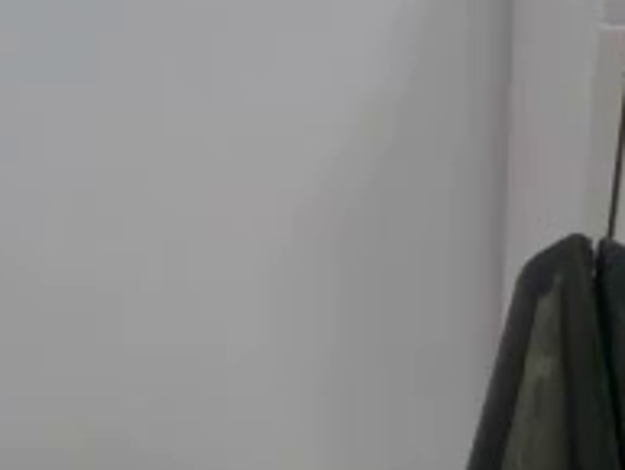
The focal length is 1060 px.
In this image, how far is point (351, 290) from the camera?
51.9cm

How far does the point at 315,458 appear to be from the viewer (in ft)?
1.971

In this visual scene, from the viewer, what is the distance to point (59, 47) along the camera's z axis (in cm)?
45.5

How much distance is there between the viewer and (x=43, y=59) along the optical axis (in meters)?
0.459

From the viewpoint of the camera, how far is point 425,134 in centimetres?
46.2

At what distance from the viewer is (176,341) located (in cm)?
55.0

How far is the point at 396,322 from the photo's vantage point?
531 mm

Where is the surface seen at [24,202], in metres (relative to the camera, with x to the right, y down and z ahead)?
(-0.125, -0.013, 0.505)

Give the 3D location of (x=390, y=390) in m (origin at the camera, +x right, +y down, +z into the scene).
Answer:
(0.042, 0.083, 0.562)

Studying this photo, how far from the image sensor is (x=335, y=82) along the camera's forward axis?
0.451 meters

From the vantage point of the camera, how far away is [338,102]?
0.456 meters

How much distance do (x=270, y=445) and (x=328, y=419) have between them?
0.040 metres

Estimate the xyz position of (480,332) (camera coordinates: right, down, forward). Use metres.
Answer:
(0.087, 0.050, 0.535)
